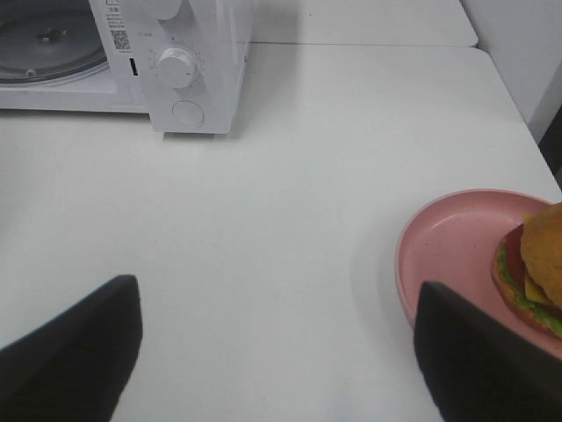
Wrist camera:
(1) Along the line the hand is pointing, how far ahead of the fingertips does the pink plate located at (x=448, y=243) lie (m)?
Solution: 0.26 m forward.
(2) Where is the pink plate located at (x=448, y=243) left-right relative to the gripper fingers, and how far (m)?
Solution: From here, 0.16 m to the right.
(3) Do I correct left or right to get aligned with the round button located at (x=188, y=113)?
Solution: left
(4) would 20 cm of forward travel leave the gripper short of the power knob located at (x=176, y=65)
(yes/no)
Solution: Yes.
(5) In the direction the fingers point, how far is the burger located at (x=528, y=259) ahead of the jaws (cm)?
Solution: 20 cm along the approach axis.
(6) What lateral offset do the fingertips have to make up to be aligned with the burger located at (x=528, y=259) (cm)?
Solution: Should be 19 cm to the right.
